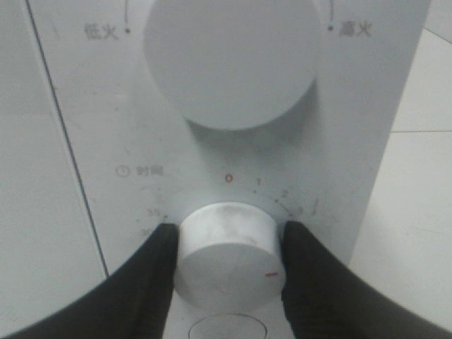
Input: How wide does the hand have to open to take the timer knob located at <227, 255>? Tell me briefly.
Output: Approximately 1.2 inches.
Input: Roughly how far is the larger power knob located at <230, 60> from the timer knob located at <227, 255> in the actual scene? Tell me briefly.
Output: roughly 2.4 inches
Input: Which is the closer of the two, the timer knob located at <227, 255> or the larger power knob located at <230, 60>? Tell me briefly.
Output: The larger power knob, by the look of it.
